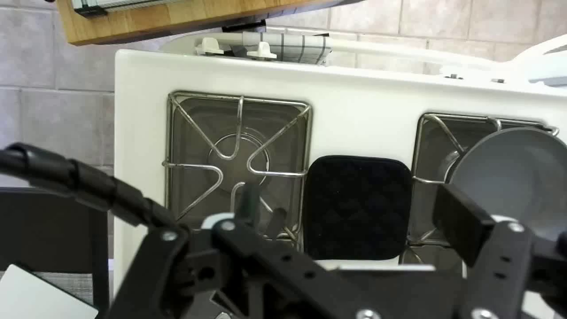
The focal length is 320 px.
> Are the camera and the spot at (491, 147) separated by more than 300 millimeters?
yes
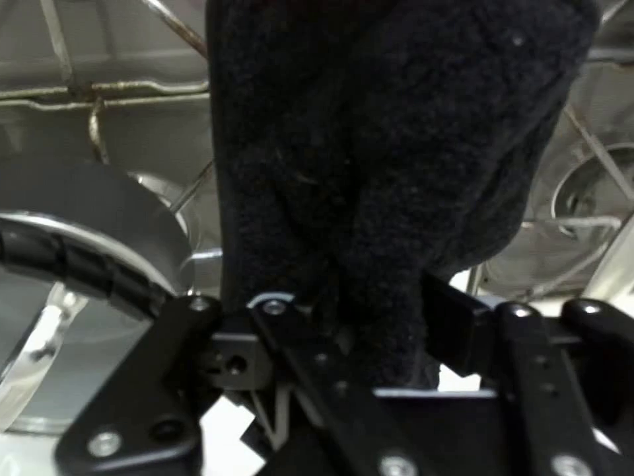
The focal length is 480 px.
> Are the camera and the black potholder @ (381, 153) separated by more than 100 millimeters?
yes
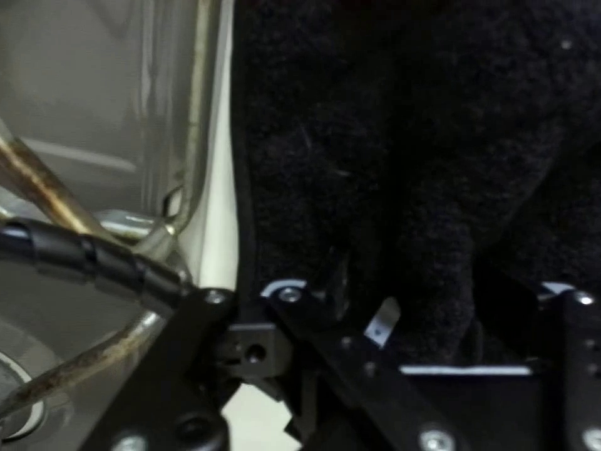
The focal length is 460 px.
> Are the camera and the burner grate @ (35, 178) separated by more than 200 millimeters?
no
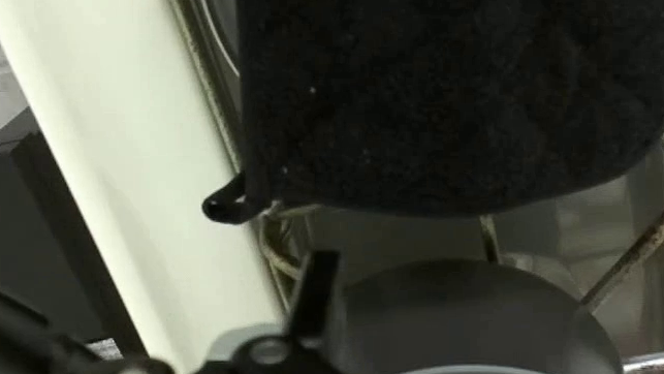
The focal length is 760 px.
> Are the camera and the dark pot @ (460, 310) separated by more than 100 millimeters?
yes
